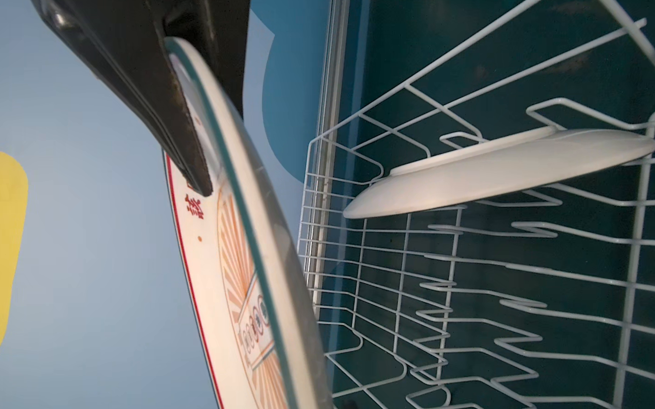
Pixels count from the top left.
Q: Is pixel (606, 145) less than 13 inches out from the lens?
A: Yep
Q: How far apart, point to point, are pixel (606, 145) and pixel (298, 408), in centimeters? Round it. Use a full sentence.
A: The real-world distance between pixel (606, 145) and pixel (298, 408) is approximately 17 centimeters.
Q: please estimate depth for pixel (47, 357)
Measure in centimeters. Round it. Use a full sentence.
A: Pixel (47, 357) lies at roughly 40 centimeters from the camera.
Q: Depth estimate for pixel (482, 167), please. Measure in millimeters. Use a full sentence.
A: In this image, the depth of pixel (482, 167) is roughly 153 millimeters.
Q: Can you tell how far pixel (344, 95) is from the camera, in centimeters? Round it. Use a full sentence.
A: The distance from the camera to pixel (344, 95) is 59 centimeters.
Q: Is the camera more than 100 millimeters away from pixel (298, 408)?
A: Nope
